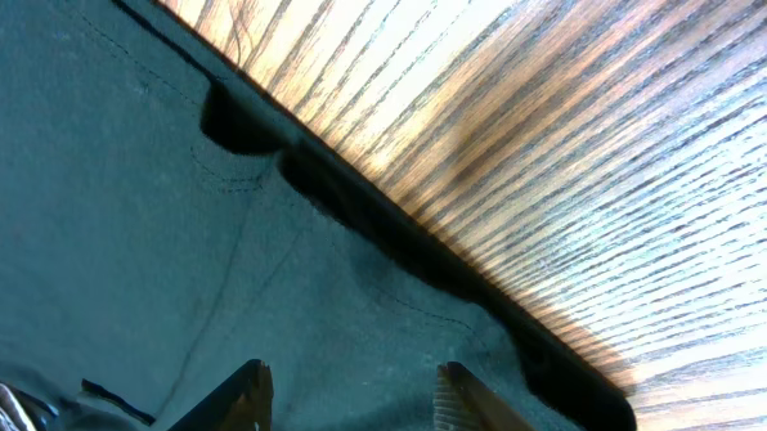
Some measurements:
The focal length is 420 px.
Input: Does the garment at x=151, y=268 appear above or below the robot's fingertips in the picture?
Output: above
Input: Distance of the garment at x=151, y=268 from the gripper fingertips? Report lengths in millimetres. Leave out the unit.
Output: 153
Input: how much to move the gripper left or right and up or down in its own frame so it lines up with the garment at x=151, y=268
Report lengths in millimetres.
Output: 101 to the left / 33 down
